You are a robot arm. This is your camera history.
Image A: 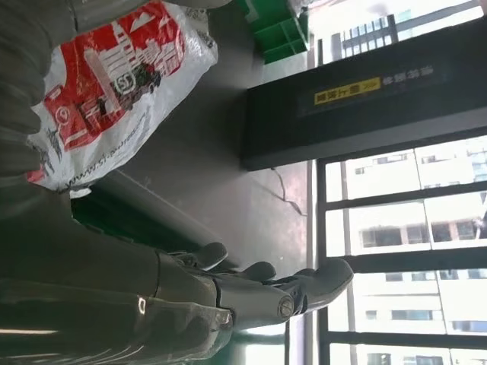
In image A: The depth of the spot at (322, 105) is 40.2 cm.
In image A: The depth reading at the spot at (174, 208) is 31.2 cm.
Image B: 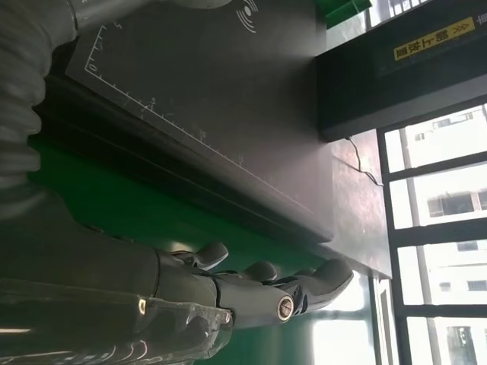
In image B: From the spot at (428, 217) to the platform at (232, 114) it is 200.5 cm.
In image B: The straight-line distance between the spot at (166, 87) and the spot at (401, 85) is 26.0 cm.
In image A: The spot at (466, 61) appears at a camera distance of 33.2 cm.
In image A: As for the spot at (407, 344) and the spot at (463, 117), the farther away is the spot at (407, 344).
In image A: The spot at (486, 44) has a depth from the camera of 32.9 cm.
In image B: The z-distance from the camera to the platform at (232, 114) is 28.3 cm.
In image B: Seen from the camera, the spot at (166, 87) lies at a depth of 23.3 cm.
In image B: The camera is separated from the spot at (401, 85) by 35.1 cm.
